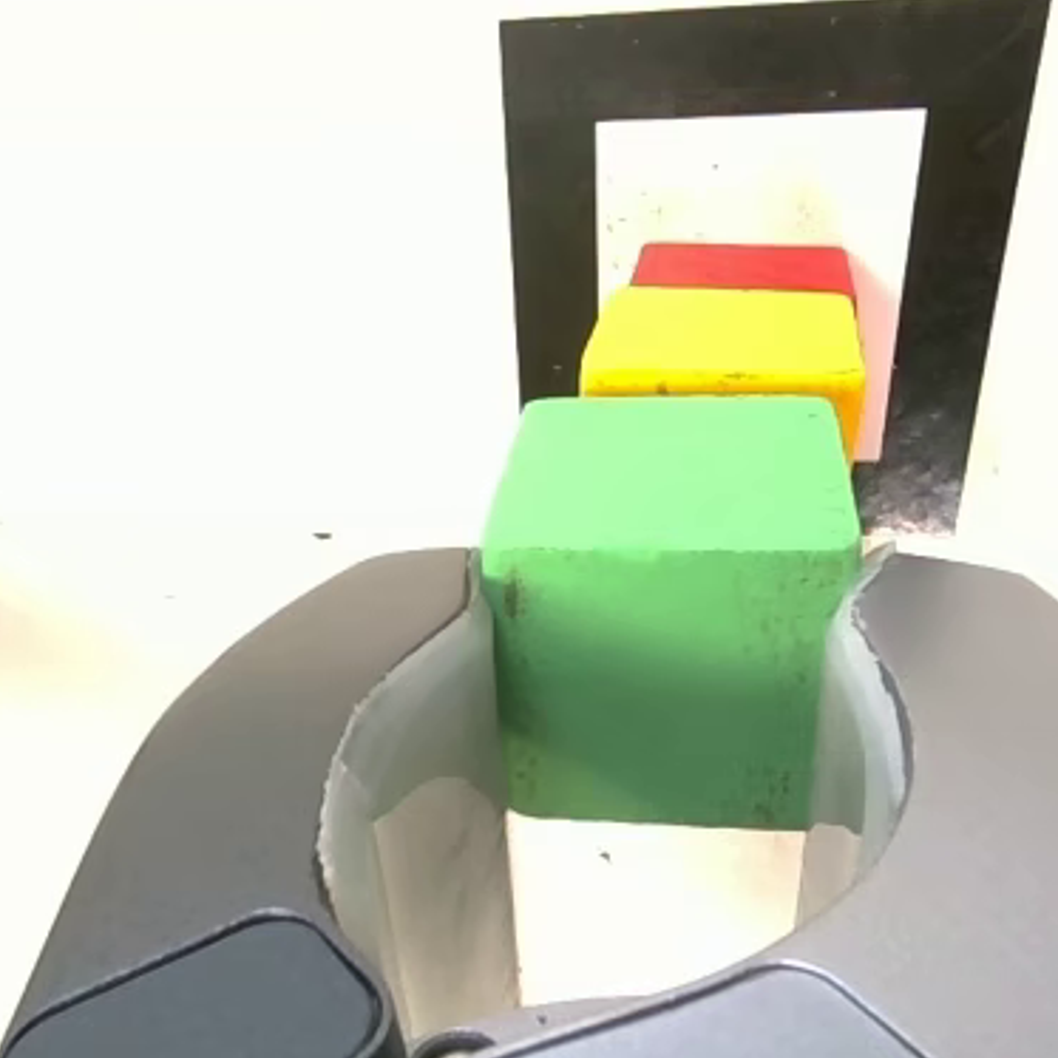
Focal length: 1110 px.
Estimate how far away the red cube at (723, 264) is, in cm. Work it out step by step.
Real size ≈ 4.2 cm
Edge pixels: (638, 258), (858, 275)
Apparent size = √((858 - 638)² + (275 - 258)²) = 221 px
Depth = focal length × real size / apparent size = 1110 × 4.2 / 221 = 21.1 cm
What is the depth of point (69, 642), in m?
0.317
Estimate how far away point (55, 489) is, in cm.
28.8
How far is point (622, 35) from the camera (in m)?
0.205
